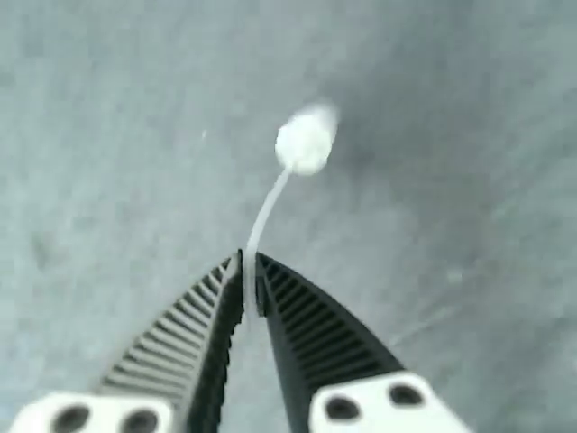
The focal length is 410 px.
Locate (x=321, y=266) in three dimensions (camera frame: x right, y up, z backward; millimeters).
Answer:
(18, -25, -209)

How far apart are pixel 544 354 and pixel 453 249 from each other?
64mm

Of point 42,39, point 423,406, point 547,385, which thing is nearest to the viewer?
point 423,406

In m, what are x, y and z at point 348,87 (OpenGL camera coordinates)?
(0.032, 0.069, -0.213)

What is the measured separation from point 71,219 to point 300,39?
161mm

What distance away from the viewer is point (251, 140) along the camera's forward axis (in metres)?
0.22

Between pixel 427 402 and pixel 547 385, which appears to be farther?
pixel 547 385

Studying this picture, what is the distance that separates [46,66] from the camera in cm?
23.7

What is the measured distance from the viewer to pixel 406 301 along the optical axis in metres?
0.20

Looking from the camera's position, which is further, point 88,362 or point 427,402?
point 88,362

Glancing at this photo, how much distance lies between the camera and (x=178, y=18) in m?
0.23

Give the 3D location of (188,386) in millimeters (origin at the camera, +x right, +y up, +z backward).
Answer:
(-19, -33, -80)

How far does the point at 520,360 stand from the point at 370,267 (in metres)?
0.08

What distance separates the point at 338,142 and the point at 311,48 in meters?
0.05

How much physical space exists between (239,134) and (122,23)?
0.10 meters

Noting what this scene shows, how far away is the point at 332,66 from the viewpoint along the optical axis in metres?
0.21

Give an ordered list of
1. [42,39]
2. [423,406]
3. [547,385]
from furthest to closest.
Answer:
[42,39], [547,385], [423,406]

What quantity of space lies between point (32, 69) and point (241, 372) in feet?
0.69

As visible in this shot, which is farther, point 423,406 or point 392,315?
point 392,315

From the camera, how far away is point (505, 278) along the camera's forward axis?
0.20 meters

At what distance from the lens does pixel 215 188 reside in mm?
219

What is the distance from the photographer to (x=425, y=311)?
0.659ft

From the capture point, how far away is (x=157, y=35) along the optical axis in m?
0.23
